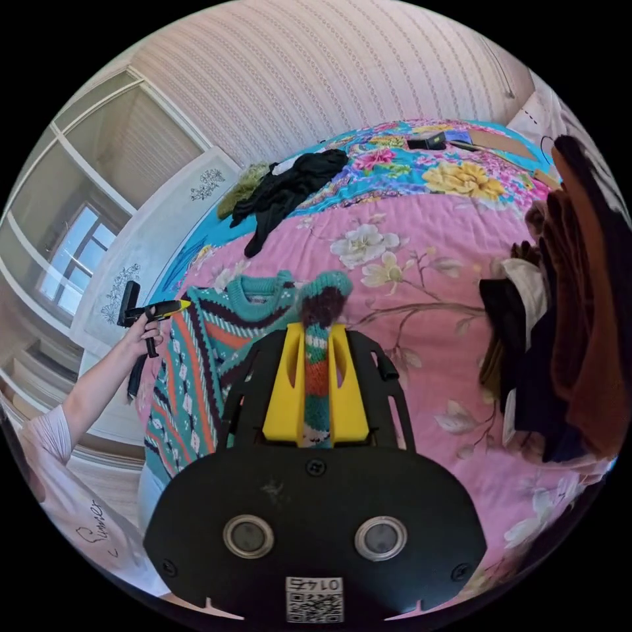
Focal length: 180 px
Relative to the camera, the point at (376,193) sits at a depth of 35.5 centimetres.
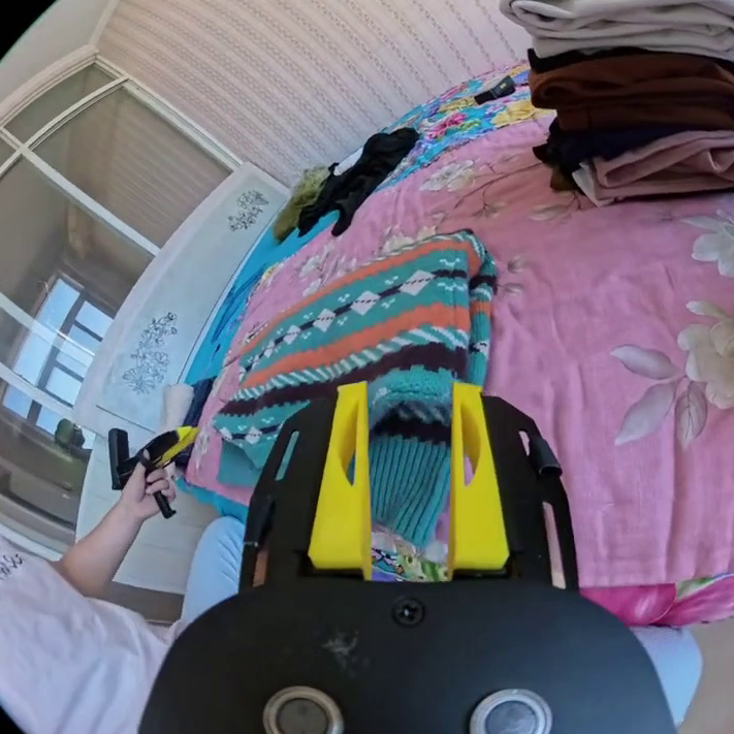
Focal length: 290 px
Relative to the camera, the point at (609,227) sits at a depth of 21.3 centimetres.
